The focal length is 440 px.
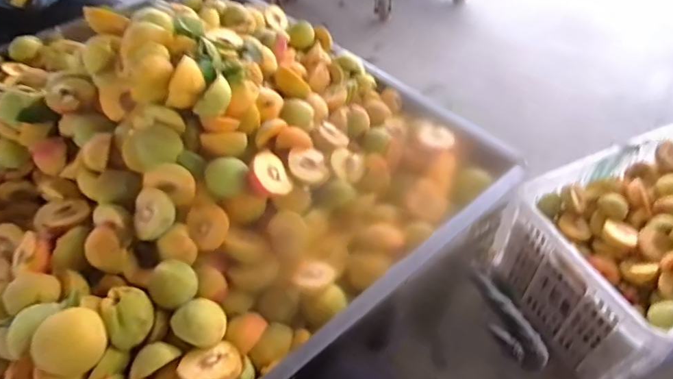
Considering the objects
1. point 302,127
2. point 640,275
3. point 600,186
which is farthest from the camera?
point 600,186

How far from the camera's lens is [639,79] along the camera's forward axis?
5.416 ft

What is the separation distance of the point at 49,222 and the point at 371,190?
444 millimetres

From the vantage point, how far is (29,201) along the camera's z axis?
2.313 feet

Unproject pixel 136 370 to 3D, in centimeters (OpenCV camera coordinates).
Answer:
(-21.5, 19.3, 48.5)

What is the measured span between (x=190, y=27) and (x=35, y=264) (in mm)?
405

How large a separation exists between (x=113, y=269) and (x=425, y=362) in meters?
0.680

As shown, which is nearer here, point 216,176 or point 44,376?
point 44,376

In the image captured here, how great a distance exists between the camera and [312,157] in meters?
0.662

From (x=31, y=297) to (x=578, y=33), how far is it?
2127 mm

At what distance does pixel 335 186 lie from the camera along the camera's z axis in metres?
0.678

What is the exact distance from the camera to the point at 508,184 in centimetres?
67.1

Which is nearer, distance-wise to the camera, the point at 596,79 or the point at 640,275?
the point at 640,275

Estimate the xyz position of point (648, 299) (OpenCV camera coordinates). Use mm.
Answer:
(586, 205, 825)

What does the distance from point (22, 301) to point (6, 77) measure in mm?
654

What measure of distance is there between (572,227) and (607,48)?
1.272 meters

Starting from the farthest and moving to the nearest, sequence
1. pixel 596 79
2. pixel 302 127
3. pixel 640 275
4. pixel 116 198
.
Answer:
pixel 596 79, pixel 640 275, pixel 302 127, pixel 116 198

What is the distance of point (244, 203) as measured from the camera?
616 mm

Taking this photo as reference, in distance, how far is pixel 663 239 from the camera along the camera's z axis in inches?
33.93

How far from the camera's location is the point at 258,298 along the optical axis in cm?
60.4

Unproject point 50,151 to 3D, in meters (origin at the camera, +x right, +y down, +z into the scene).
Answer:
(-0.413, -0.056, 0.635)

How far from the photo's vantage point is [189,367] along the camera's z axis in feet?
1.601

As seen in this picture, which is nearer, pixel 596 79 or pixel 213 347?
pixel 213 347
